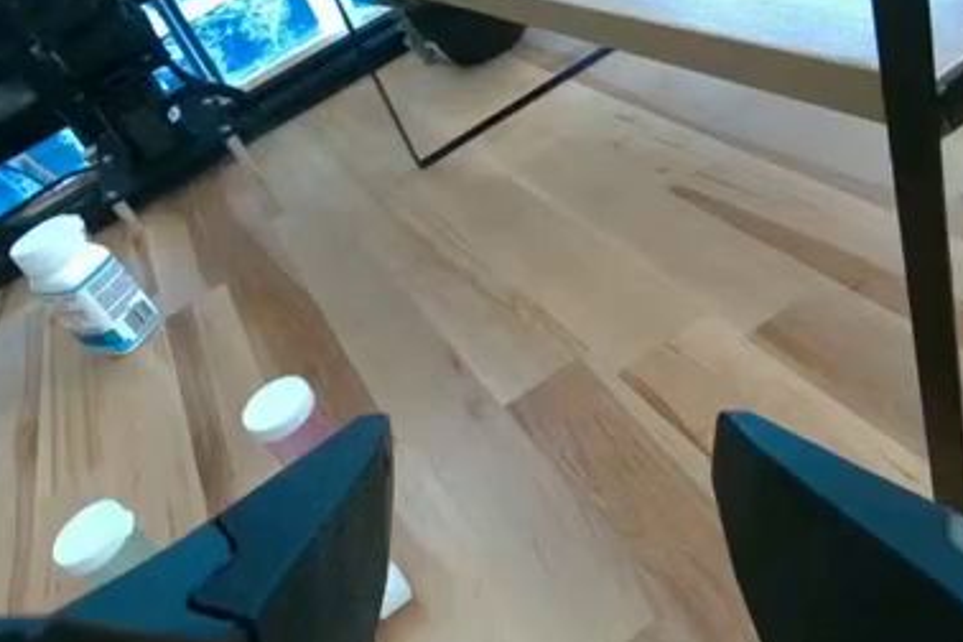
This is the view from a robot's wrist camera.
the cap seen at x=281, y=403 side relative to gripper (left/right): left
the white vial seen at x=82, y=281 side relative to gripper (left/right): left
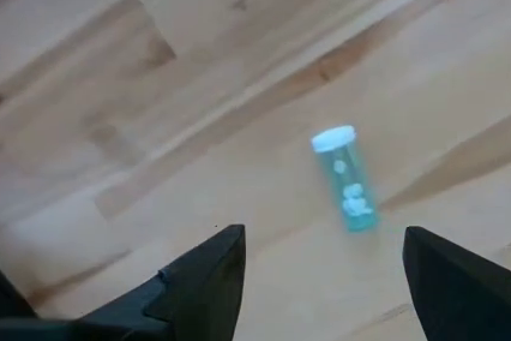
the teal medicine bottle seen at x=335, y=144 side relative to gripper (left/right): right
